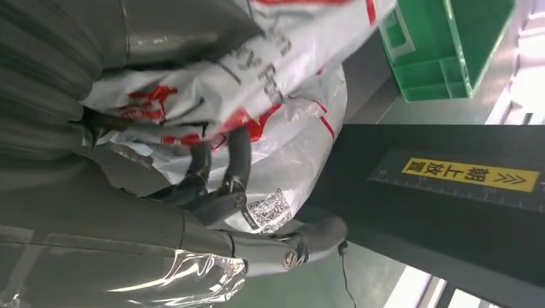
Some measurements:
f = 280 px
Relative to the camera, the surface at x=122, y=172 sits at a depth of 23.1 cm.
